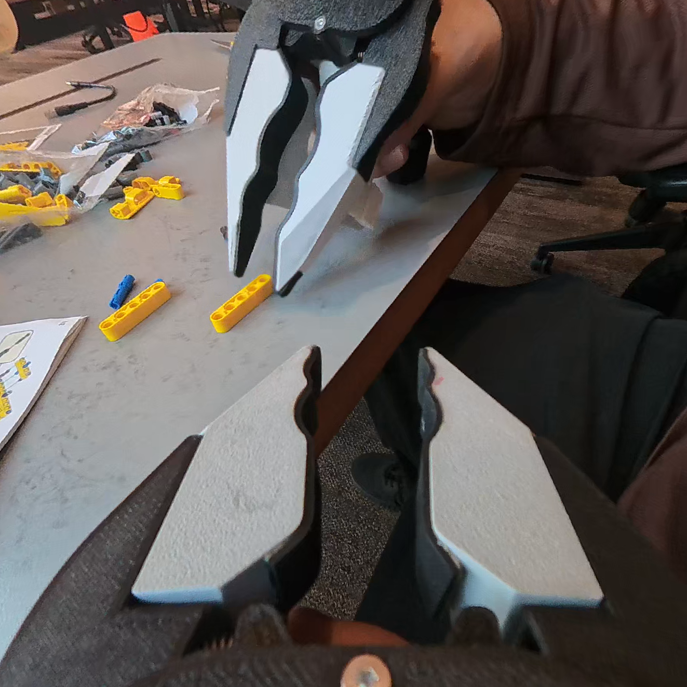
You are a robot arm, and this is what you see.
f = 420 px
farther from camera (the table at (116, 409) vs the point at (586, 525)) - the table at (116, 409)
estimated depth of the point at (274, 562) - 6.5 cm
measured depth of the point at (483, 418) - 9.5 cm
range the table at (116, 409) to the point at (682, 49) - 33.3 cm
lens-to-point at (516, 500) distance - 7.3 cm
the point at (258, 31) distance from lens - 21.4 cm
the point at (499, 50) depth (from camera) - 22.9 cm
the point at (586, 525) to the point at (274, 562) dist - 5.4 cm
